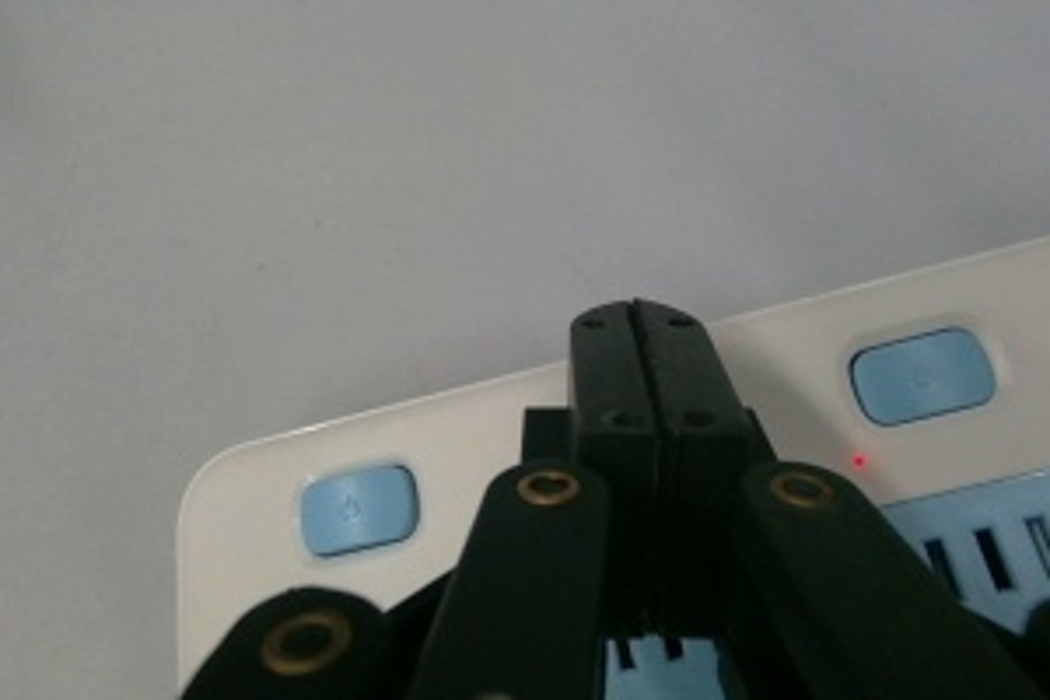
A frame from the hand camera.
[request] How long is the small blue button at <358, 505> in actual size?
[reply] 1.8 centimetres
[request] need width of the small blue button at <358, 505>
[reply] 1.2 centimetres
